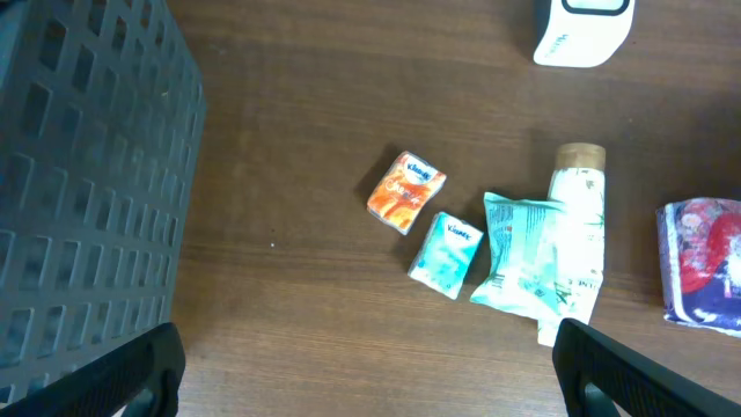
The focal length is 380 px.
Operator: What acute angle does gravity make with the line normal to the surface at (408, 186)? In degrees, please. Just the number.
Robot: 4
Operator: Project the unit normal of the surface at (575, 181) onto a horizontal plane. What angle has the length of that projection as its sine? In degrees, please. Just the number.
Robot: 37
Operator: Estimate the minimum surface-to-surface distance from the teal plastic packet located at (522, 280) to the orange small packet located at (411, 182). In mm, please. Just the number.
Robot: 47
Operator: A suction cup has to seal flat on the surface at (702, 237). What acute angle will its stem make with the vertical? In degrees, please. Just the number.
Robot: 12
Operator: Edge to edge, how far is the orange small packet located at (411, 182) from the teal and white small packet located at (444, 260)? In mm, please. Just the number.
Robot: 15
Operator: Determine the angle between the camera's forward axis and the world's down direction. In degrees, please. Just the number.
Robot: 12
